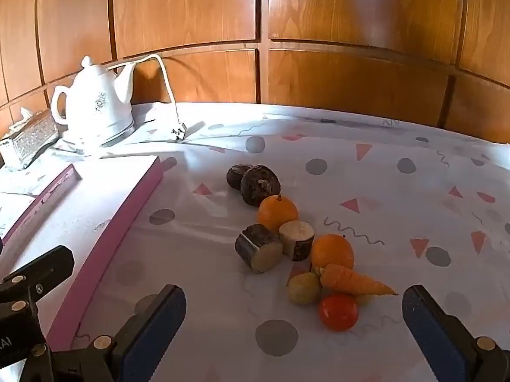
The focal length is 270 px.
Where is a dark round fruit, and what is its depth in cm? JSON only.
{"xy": [259, 181], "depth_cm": 29.0}
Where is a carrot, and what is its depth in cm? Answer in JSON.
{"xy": [336, 277], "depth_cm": 18.9}
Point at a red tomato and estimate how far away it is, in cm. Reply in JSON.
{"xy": [338, 310], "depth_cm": 18.1}
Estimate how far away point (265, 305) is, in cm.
20.1
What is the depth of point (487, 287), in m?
0.212
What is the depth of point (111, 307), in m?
0.177
